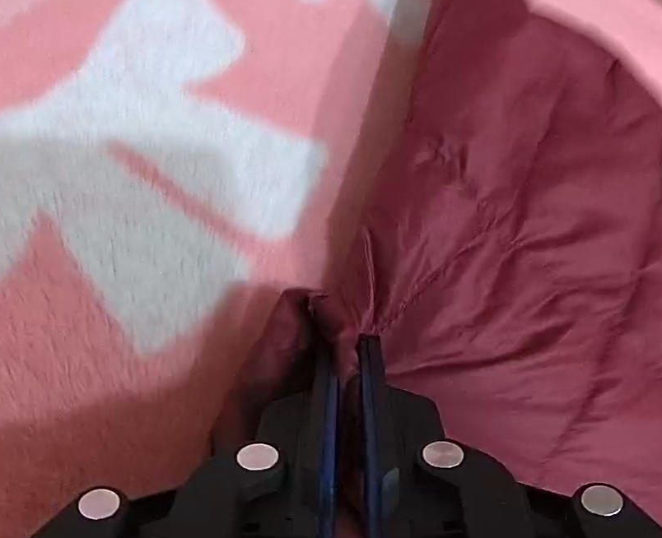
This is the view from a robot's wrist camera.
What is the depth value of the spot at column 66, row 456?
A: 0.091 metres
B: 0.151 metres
A: 0.091 metres
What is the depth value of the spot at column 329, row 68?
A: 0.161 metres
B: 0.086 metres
A: 0.161 metres
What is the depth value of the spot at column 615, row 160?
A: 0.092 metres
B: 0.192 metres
B: 0.192 metres
